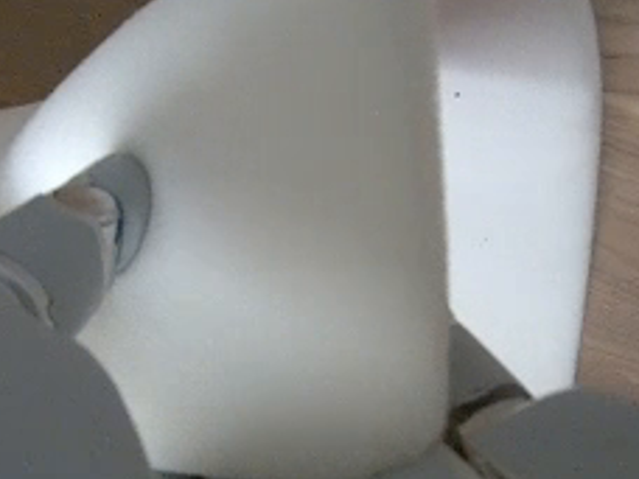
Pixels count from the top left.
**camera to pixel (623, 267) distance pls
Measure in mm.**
~403 mm

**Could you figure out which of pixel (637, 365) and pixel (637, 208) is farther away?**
pixel (637, 365)

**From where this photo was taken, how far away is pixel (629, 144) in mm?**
~357 mm

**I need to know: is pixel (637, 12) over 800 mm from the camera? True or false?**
false

